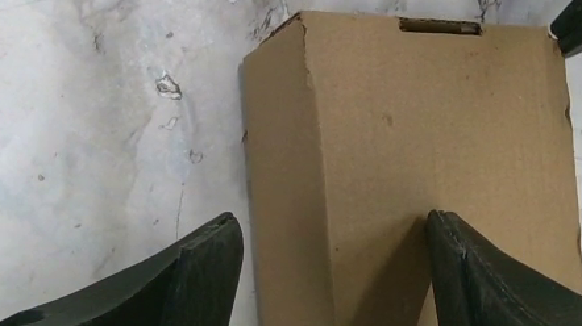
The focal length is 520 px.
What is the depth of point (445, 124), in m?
0.154
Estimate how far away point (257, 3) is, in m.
0.188
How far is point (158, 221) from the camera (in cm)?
16.9
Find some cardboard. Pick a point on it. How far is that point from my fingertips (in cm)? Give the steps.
Where the fingertips would meet: pixel (334, 223), depth: about 14.9 cm
Cardboard: pixel (385, 120), depth: about 14.4 cm
Forward = object depth - fingertip depth = 14.4 - 14.9 = -0.5 cm
Right of the fingertips: about 1.4 cm
Down from the fingertips: about -2.9 cm
Straight-line distance = sqrt(forward^2 + right^2 + down^2) = sqrt((-0.5)^2 + 1.4^2 + (-2.9)^2) = 3.3 cm
